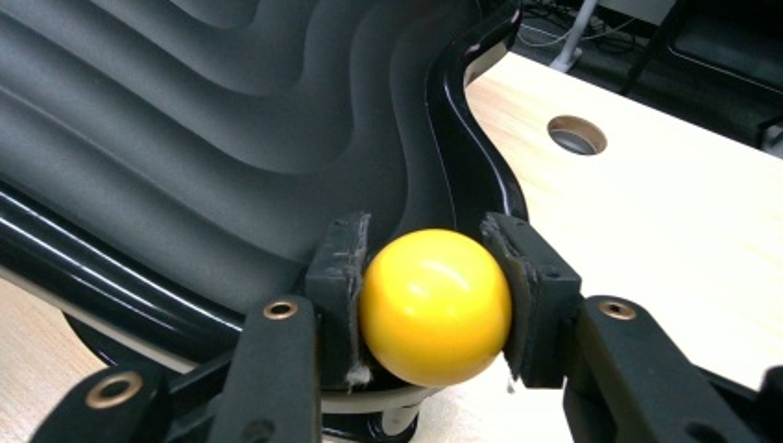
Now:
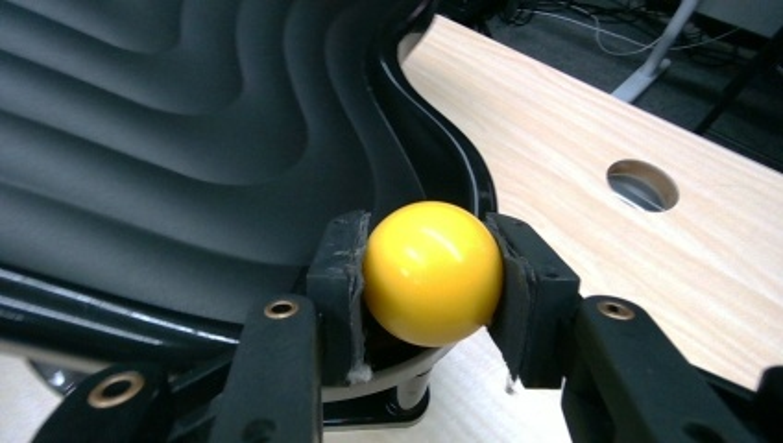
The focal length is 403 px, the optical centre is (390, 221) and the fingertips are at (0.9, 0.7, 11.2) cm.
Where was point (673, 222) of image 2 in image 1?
[605, 164]
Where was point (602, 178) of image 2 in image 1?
[544, 131]
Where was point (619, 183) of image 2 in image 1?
[558, 136]
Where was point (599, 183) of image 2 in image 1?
[541, 136]
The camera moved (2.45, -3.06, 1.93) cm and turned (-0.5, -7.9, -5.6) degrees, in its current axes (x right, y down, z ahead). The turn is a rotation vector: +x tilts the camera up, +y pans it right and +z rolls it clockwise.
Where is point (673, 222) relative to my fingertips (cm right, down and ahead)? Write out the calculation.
Match in image 1: (605, 164)
Lens distortion: small
With the camera's turn undone = (605, 164) rotated by (0.5, 7.9, 5.6) degrees = (688, 181)
Parallax in y = 181 - 222 = -41 px
Pixels from centre = 181 - 221 = -40 px
Depth = (focal length × move down - pixels from centre × move ahead) / parallax = (403 × (-3.06) - (-40) × 1.93) / (-41) = (-1233.18 - (-77.2)) / (-41) = -1155.98 / (-41) = 28.2 cm
Right of the camera = (x - centre x) × depth / focal length = (673 - 390) × 28.2 / 403 = 19.8 cm
Down from the camera = (y - centre y) × depth / focal length = (222 - 221) × 28.2 / 403 = 0.1 cm
Offset = (right, down, depth) - fingertips = (19.8, 0.1, 28.2) - (0.9, 0.7, 11.2) = (18.9, -0.6, 17.0) cm
Is that point where the fingertips would close? no
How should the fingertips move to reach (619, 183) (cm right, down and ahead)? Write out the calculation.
Match in image 1: (558, 136)
Lens distortion: small
With the camera's turn undone = (558, 136) rotated by (0.5, 7.9, 5.6) degrees = (637, 147)
Parallax in y = 147 - 183 = -36 px
Pixels from centre = 147 - 221 = -74 px
Depth = (focal length × move down - pixels from centre × move ahead) / parallax = (403 × (-3.06) - (-74) × 1.93) / (-36) = (-1233.18 - (-142.82)) / (-36) = -1090.36 / (-36) = 30.3 cm
Right of the camera ≈ 17.4 cm
Down from the camera ≈ -2.8 cm
Offset = (right, down, depth) - fingertips = (17.4, -2.8, 30.3) - (0.9, 0.7, 11.2) = (16.5, -3.5, 19.1) cm
Is that point where the fingertips would close? no
